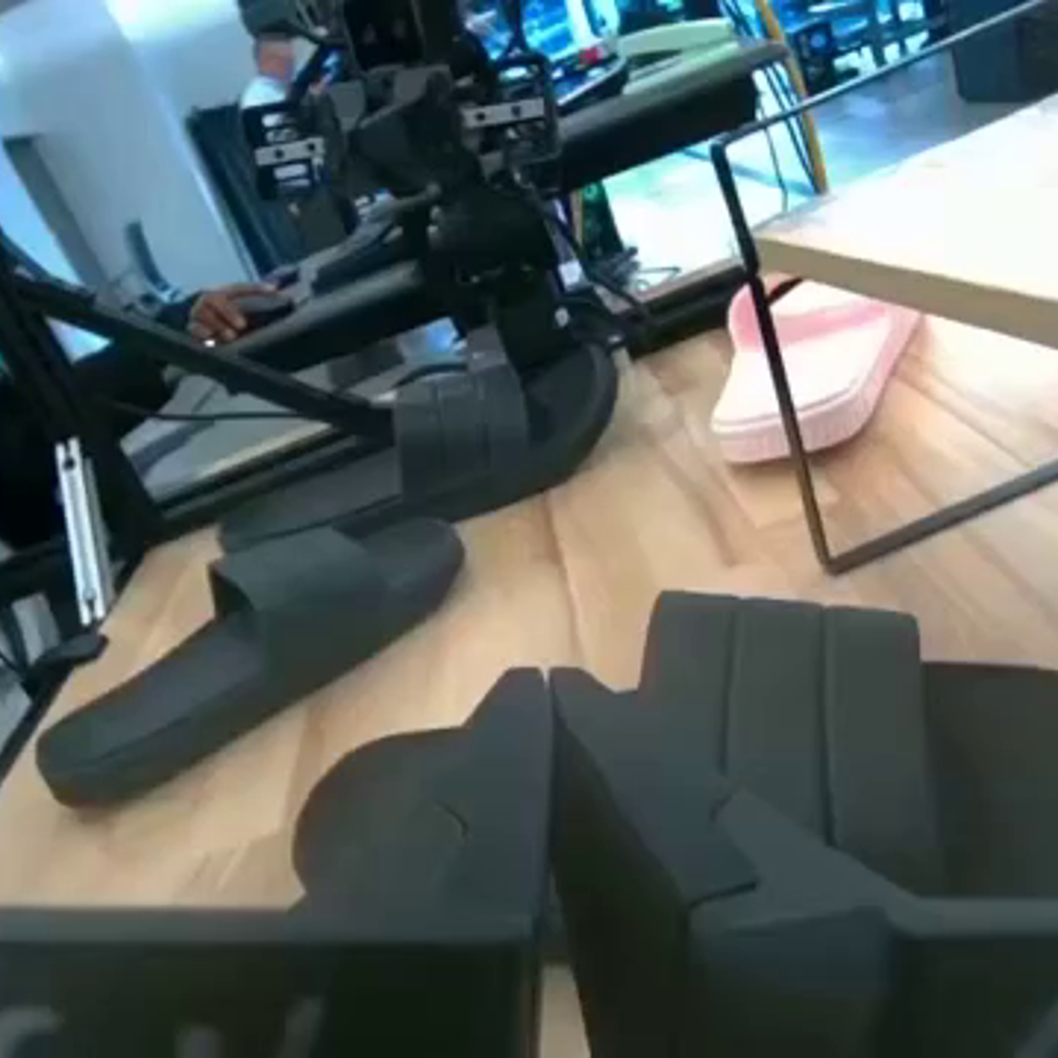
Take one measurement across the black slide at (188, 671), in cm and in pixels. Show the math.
True size ~ 23.8 cm
Opposite edges: (38, 763), (435, 522)
Size in pixels = sqrt((435 - 38)**2 + (763 - 522)**2) = 464 px
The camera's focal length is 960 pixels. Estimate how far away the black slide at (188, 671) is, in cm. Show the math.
Distance = focal length * true size / size in pixels = 960 * 23.8 / 464 = 49.2 cm
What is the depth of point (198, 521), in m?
0.79
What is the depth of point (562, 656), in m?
0.42
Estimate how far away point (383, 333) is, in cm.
110.9
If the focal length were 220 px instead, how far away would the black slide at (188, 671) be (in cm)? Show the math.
Distance = focal length * true size / size in pixels = 220 * 23.8 / 464 = 11.3 cm
